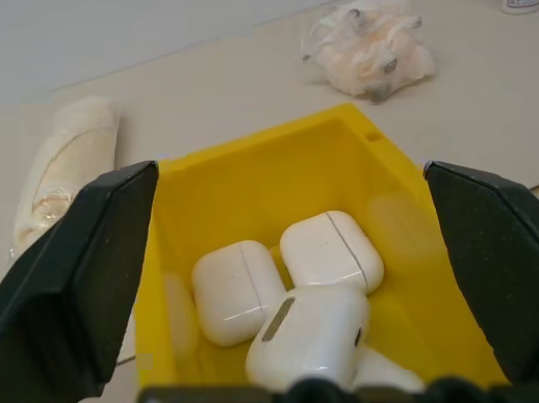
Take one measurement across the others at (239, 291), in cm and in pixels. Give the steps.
Real span ≈ 4.2 cm
Edges: (196, 308), (280, 276)
Span in the image = √((280 - 196)² + (308 - 276)²) = 90 px
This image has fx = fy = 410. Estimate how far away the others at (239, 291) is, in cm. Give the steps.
Distance from the camera = focal length · real span / span in the image = 410 · 4.2 / 90 = 19.1 cm
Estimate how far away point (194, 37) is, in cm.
49.5
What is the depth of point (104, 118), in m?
0.364
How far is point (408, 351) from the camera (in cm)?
17.3
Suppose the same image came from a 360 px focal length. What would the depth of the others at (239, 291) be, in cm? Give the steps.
Distance from the camera = focal length · real span / span in the image = 360 · 4.2 / 90 = 16.8 cm
